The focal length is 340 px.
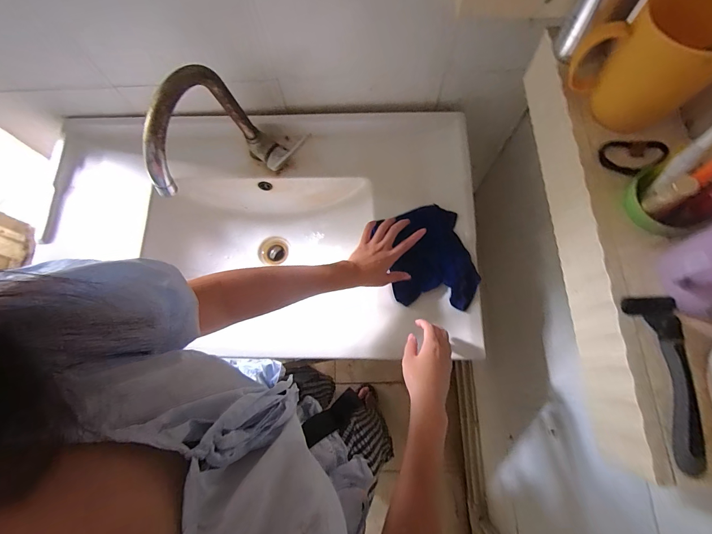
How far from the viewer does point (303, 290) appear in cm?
45.9

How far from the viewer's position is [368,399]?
1.23 meters

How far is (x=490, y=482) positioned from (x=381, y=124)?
0.95 metres

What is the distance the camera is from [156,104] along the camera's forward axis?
1.227 feet

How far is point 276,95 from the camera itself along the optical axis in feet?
2.13

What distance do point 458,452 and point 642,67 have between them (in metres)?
1.20

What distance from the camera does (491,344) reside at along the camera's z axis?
104.3 cm

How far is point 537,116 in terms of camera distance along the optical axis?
0.45 m

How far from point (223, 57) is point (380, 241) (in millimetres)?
435

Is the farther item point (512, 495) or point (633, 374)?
point (512, 495)

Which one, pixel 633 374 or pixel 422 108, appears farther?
pixel 422 108

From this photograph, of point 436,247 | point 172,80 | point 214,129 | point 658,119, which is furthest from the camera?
point 214,129

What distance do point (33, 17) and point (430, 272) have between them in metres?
0.74

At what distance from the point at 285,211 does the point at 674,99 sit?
0.65 metres

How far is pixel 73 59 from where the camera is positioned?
1.903ft

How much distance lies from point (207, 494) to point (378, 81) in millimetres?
662

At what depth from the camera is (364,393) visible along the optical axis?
124.6 cm

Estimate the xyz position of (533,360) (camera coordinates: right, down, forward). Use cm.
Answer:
(49.8, 26.3, 96.5)

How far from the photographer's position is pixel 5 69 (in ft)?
1.90

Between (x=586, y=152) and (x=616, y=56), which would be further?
(x=586, y=152)

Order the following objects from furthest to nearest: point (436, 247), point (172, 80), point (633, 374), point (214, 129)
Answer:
point (214, 129)
point (436, 247)
point (172, 80)
point (633, 374)

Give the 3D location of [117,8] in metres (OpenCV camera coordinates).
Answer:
(-0.367, -0.397, 0.527)

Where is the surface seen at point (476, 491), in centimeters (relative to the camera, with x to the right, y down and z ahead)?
(36.2, 67.1, 102.9)
